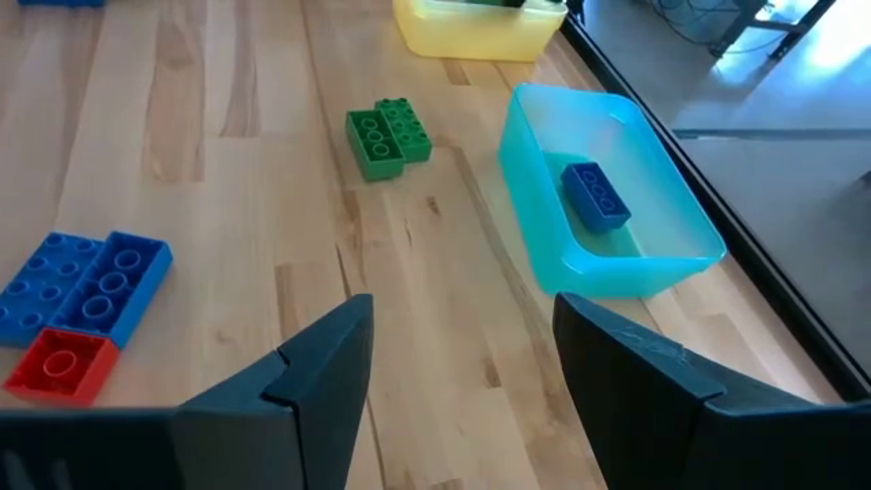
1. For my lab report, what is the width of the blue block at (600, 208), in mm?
Roughly 38 mm
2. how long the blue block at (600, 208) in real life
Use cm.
Roughly 6.8 cm
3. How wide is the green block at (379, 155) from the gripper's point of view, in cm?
Roughly 3.6 cm
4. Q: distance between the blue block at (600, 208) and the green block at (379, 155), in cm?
Roughly 18.9 cm
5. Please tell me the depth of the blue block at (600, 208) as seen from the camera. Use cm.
Roughly 37.3 cm
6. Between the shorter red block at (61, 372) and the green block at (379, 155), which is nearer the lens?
The shorter red block
